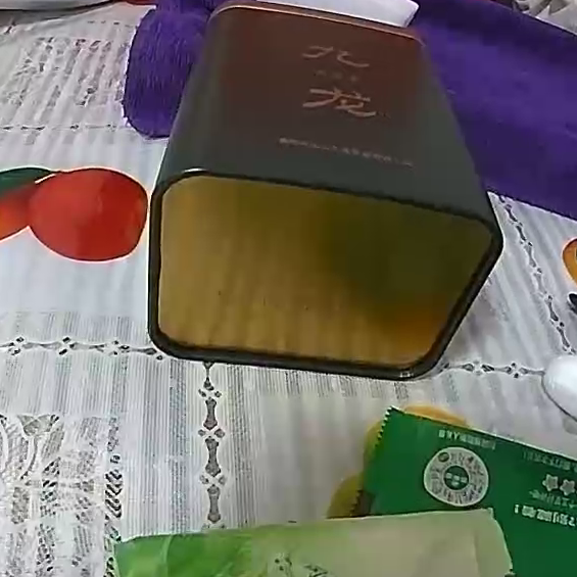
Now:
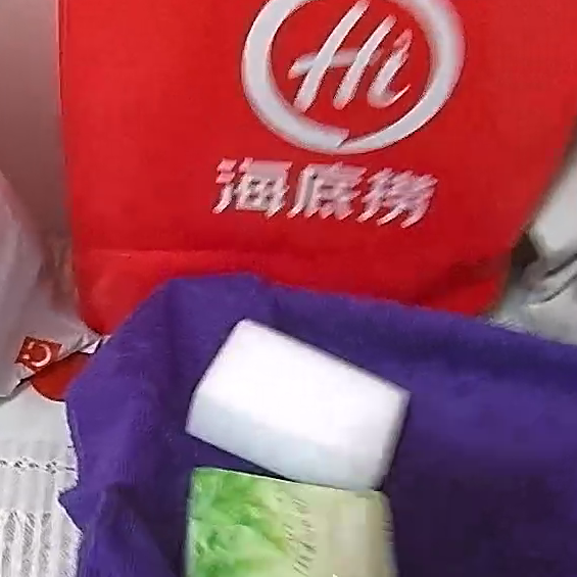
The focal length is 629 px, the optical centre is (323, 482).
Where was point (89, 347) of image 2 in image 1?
out of view
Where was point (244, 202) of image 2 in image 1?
out of view
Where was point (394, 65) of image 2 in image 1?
out of view
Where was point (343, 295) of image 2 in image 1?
out of view
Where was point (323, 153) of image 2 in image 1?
out of view
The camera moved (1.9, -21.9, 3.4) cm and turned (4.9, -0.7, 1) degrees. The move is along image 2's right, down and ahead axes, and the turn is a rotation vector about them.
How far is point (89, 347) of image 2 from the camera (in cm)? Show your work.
Same point in image 1: out of view, so can't triangulate
Estimated depth ≈ 30.0 cm
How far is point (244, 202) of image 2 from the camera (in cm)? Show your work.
Same point in image 1: out of view, so can't triangulate
Estimated depth ≈ 25.6 cm
